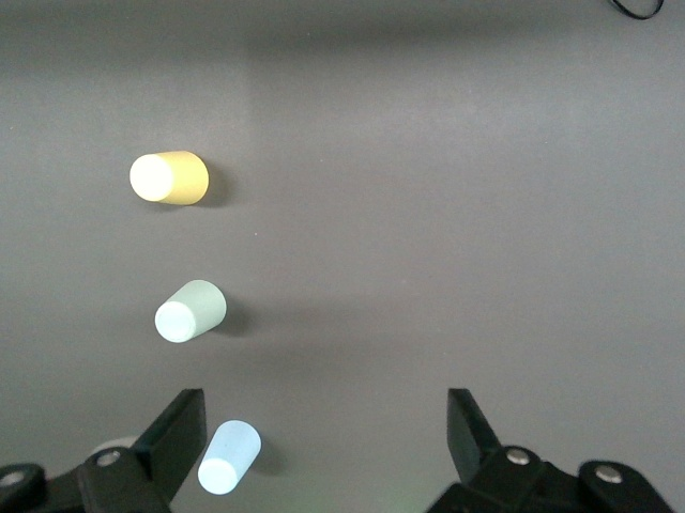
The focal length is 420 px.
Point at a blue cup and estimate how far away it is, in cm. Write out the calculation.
Pixel: (230, 459)
Opposite edges: (212, 492), (247, 423)
Apparent span = √((247 − 212)² + (492 − 423)²) = 77 px
Physical span ≈ 10.5 cm
Depth = focal length × physical span / apparent span = 420 × 10.5 / 77 = 57.3 cm
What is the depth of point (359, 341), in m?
0.60
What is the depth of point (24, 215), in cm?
61.3
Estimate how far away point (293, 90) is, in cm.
55.0
